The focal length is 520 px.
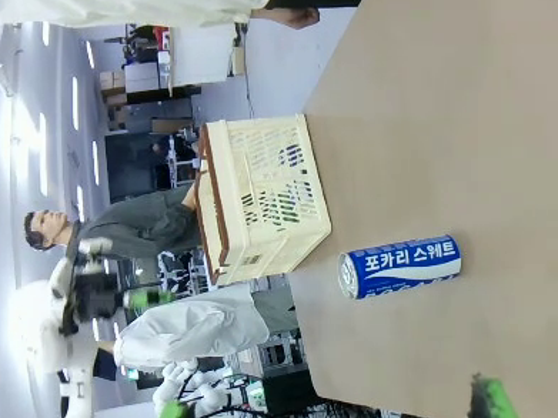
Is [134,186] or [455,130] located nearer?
[455,130]

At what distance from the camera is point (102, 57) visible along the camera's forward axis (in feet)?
18.534

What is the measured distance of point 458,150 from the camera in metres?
0.527

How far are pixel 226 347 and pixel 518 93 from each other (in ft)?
6.176

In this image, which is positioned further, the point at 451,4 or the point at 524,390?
the point at 451,4

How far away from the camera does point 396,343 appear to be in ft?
2.421

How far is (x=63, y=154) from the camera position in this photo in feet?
17.686

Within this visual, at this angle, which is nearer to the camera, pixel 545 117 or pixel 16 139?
pixel 545 117

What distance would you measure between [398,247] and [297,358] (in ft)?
9.944

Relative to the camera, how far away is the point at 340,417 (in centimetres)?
352.8

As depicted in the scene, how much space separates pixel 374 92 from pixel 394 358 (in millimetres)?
405

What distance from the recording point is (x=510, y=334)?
1.537 ft

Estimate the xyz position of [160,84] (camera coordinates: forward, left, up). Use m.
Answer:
(5.432, 1.316, 1.372)

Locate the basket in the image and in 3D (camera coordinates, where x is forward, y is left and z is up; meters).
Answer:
(263, 201), at (0.937, 0.029, 0.013)

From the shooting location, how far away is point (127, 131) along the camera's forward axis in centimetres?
579.9

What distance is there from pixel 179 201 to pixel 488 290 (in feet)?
5.989

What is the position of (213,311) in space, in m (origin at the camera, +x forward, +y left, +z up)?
(2.069, 0.276, -0.419)

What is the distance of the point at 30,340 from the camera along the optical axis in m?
0.888
